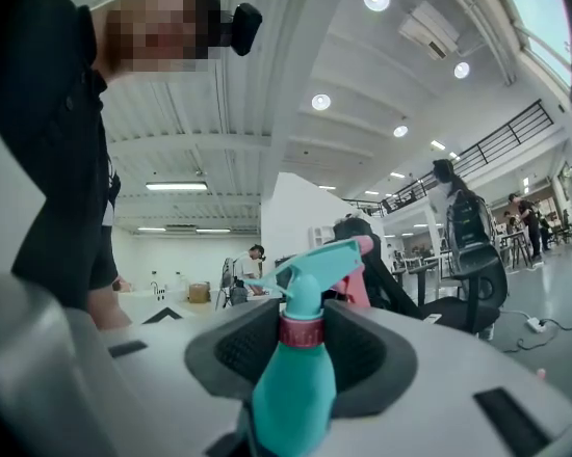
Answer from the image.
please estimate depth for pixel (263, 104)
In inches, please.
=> Somewhere near 59.7 inches.
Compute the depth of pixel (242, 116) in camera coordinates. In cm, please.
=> About 167.0 centimetres.
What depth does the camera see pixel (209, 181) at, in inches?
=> Approximately 118.8 inches.
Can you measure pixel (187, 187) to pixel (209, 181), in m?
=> roughly 0.560 metres
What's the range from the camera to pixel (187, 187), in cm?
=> It's 254.6 centimetres away.
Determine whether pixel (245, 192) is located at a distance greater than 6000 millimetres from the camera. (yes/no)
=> No.
